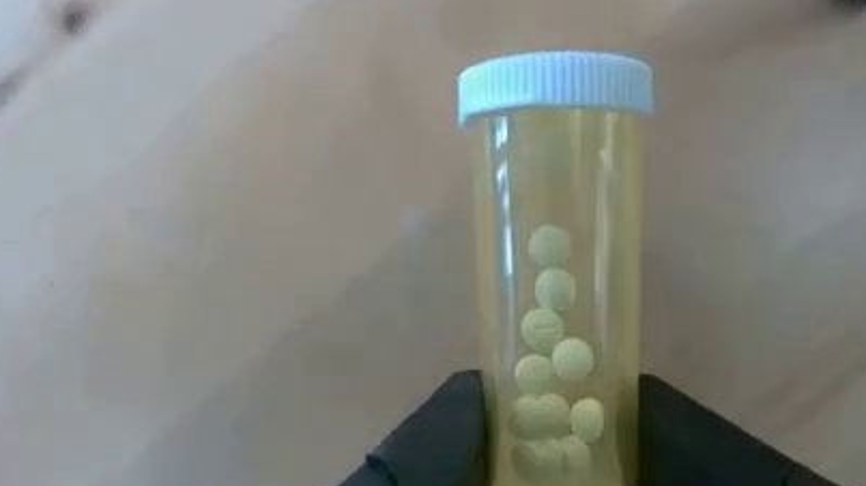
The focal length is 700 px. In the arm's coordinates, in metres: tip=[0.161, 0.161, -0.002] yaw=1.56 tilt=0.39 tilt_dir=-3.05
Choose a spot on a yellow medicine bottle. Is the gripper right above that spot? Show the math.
Yellow medicine bottle: pixel (555, 218)
Where the gripper would land: (569, 409)
Offset right in the picture ≈ -0.002 m
Offset up in the picture ≈ 0.028 m
Picture right, in the arm's axes = (cos(yaw), sin(yaw)) = (cos(1.56), sin(1.56)) = (0.011, 1.000)
Picture up, in the arm's axes = (-sin(yaw), cos(yaw)) = (-1.000, 0.011)
Move = offset right × picture right + offset up × picture up = -0.002 × (0.011, 1.000) + 0.028 × (-1.000, 0.011) = (-0.028, -0.002) m
Target = tip + move = (0.161, 0.161) + (-0.028, -0.002) = (0.133, 0.159) m
Distance to move = √((-0.028)² + (-0.002)²) = 0.028 m
Lined up (within 0.02 m)? 0.028 ≥ 0.02, so no
